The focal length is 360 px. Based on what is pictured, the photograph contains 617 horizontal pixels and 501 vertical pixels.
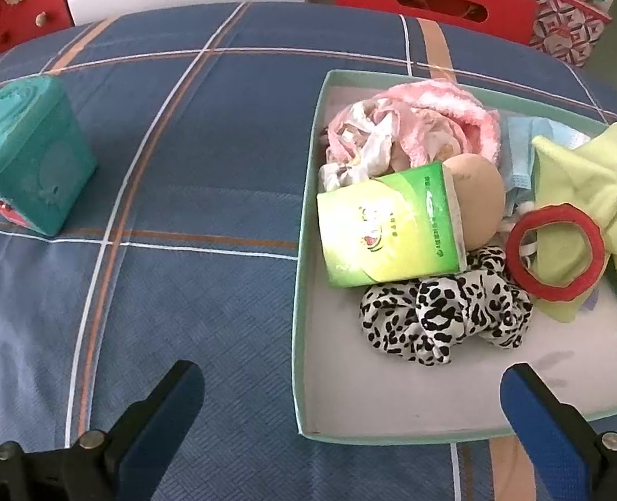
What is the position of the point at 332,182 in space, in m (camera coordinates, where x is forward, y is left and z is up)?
(0.181, -0.012, 0.035)

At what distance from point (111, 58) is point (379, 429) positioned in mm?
418

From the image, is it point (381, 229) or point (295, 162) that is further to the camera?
point (295, 162)

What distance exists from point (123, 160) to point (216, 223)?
0.325 ft

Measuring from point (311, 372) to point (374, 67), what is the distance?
0.263 metres

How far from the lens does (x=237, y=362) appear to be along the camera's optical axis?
6.55 inches

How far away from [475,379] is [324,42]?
12.69 inches

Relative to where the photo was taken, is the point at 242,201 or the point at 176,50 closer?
the point at 242,201

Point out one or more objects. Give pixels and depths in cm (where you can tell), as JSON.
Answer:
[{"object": "yellow-green cloth", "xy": [587, 176], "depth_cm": 15.4}, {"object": "red ring", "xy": [558, 251]}, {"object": "shallow mint-green tray", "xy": [305, 292]}, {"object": "leopard-print scrunchie", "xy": [444, 315], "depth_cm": 14.0}, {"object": "green tissue pack", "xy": [389, 228], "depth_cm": 14.8}, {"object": "pink cloth", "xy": [418, 123], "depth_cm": 16.6}]

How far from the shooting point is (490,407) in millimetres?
152

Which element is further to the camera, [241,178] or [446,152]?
[241,178]

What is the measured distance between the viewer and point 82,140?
0.674ft

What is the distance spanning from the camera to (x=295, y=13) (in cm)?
35.4

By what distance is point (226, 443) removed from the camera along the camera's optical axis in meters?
0.146

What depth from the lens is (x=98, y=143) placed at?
0.241m

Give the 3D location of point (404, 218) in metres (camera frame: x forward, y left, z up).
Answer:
(0.144, -0.039, 0.013)

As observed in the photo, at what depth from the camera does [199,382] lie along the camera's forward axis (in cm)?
10.1

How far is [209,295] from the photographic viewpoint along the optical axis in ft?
0.602
